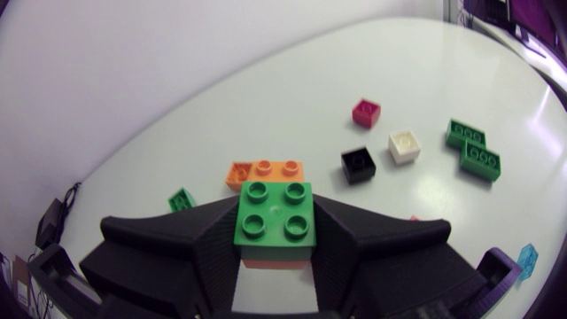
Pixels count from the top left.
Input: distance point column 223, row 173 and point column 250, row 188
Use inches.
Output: It's about 8.2 inches.
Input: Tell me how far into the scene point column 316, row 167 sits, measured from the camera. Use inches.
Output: Close to 9.7 inches.
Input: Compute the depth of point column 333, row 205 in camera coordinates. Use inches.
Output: That's 3.0 inches.
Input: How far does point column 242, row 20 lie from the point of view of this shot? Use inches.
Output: 17.8 inches.
